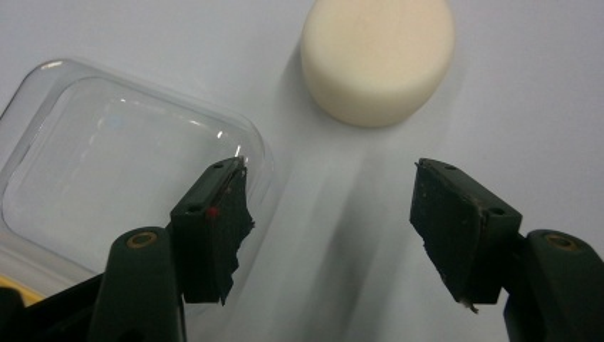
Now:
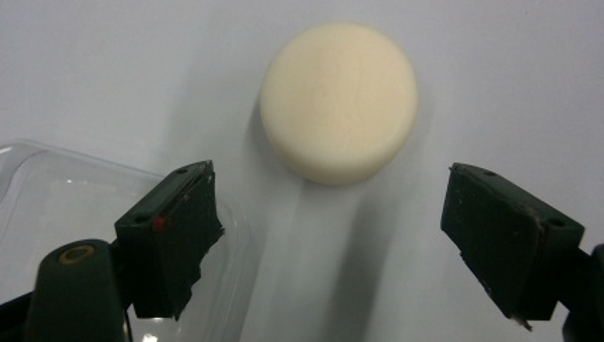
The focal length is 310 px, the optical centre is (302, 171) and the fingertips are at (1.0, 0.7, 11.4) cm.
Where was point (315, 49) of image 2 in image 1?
out of view
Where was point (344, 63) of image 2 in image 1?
[387, 2]
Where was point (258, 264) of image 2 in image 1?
[278, 203]
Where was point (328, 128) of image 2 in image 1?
[367, 56]
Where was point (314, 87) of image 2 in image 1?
[356, 20]
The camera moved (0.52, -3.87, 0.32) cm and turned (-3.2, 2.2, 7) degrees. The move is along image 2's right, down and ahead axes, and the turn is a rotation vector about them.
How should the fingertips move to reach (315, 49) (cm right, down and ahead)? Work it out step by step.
Same point in image 1: out of view, so can't triangulate
Estimated depth ≈ 12.5 cm
Right of the camera = (x - centre x) * depth / focal length = (315 - 302) * 12.5 / 310 = 0.5 cm
Down from the camera = (y - centre y) * depth / focal length = (49 - 171) * 12.5 / 310 = -4.9 cm
Offset = (right, down, depth) - fingertips = (0.5, -4.9, 12.5) - (1.0, 0.7, 11.4) = (-0.5, -5.6, 1.1) cm
Between the fingers? no
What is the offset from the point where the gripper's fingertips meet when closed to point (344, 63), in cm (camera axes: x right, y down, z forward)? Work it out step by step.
Same point in image 1: (387, 2)
Lens distortion: small
Without the rotation = (387, 2) rotated by (3.2, -2.2, -7) degrees = (354, -28)
Shift in y = -28 - 63 = -91 px
Pixels from centre = -28 - 171 = -199 px
Depth = (focal length * move down - pixels from centre * move ahead) / shift = (310 * (-3.87) - (-199) * 0.32) / (-91) = (-1199.7 - (-63.68)) / (-91) = -1136.02 / (-91) = 12.5 cm
Right of the camera = (x - centre x) * depth / focal length = (344 - 302) * 12.5 / 310 = 1.7 cm
Down from the camera = (y - centre y) * depth / focal length = (63 - 171) * 12.5 / 310 = -4.4 cm
Offset = (right, down, depth) - fingertips = (1.7, -4.4, 12.5) - (1.0, 0.7, 11.4) = (0.7, -5.1, 1.1) cm
Between the fingers? no
